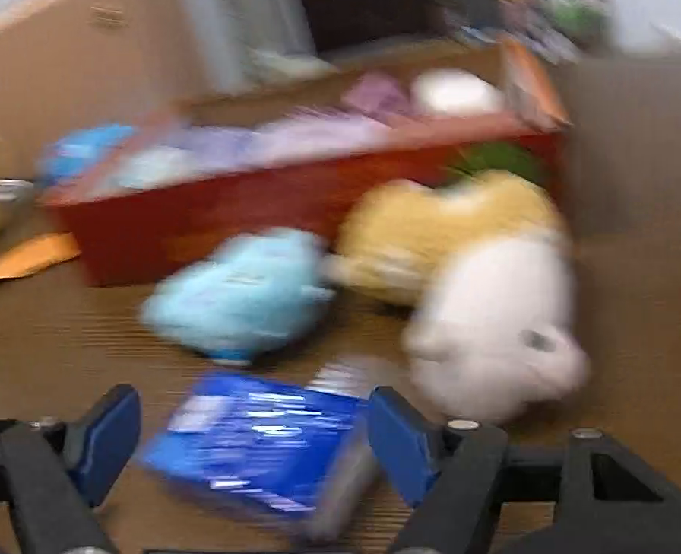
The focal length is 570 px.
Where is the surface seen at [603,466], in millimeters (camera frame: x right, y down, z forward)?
(46, 32, 85)

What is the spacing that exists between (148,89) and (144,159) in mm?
183

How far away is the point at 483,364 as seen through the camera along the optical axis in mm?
191

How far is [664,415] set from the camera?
187 millimetres

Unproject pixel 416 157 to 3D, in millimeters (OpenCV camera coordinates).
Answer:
(40, -60, 281)

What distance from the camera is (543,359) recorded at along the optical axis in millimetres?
185

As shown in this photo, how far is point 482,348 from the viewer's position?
0.19 metres

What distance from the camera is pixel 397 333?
0.881 feet

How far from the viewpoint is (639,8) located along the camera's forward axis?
4.642 feet

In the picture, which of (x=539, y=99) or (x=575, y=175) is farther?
(x=575, y=175)

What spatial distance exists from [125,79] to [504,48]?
40.7 centimetres

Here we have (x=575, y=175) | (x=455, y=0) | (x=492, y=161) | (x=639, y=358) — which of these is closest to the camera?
(x=639, y=358)

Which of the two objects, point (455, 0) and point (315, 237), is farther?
point (455, 0)

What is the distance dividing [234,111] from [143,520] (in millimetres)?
417

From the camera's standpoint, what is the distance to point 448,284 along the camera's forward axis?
21.4 centimetres

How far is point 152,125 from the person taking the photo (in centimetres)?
46.7

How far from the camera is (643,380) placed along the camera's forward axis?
20.5 centimetres

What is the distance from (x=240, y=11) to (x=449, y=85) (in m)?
3.59

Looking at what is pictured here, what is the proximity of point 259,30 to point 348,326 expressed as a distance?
4.04m

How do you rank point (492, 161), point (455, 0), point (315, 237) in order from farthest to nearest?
point (455, 0)
point (315, 237)
point (492, 161)

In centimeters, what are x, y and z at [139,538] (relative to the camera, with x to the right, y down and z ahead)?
(-7.5, 10.2, 19.3)

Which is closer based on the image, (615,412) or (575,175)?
(615,412)

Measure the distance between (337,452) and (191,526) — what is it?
0.07 m
